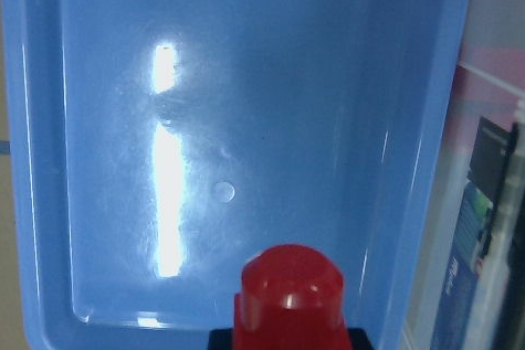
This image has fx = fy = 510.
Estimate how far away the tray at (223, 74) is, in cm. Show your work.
Physical size ≈ 25.9 cm
Opposite edges: (11, 145), (438, 145)
Size in pixels = 438 − 11 = 427 px
Depth = focal length × physical size / size in pixels = 510 × 25.9 / 427 = 30.9 cm
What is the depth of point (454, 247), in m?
0.286
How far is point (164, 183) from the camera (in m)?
0.352
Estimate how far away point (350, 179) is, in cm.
35.2
